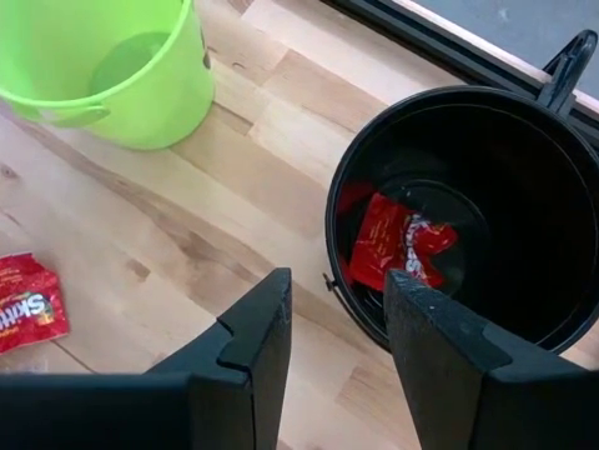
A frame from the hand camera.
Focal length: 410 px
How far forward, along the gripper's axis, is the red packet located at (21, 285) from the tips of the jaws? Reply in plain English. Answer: Ignoring sideways offset, the red packet located at (21, 285) is ahead of the fingertips along the gripper's axis by 7.1 in.
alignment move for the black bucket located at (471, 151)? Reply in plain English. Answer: The horizontal and vertical correction to target the black bucket is 3.8 in to the right and 0.2 in up.
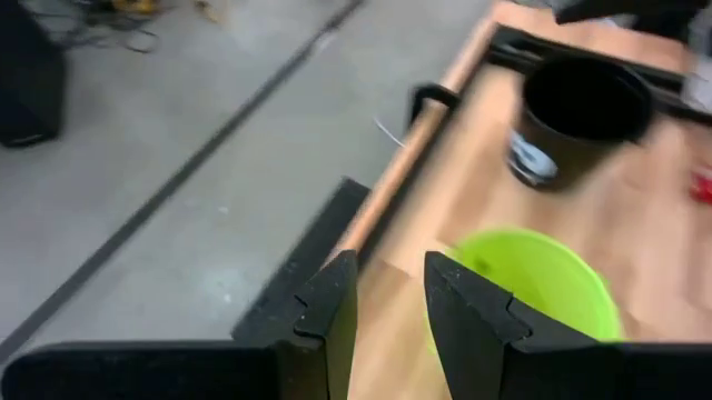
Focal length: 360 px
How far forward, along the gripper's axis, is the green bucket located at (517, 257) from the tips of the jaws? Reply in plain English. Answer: Ignoring sideways offset, the green bucket is ahead of the fingertips along the gripper's axis by 8.2 in.
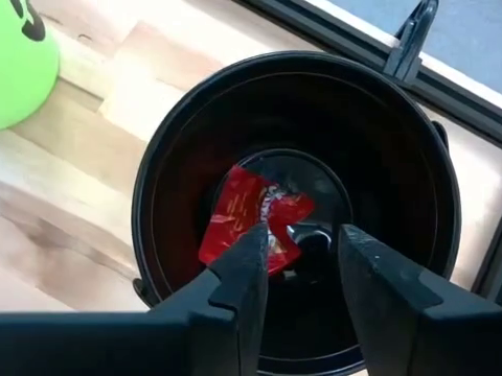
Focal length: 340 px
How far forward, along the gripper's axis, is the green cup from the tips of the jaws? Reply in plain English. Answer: Ignoring sideways offset, the green cup is ahead of the fingertips along the gripper's axis by 4.8 in.
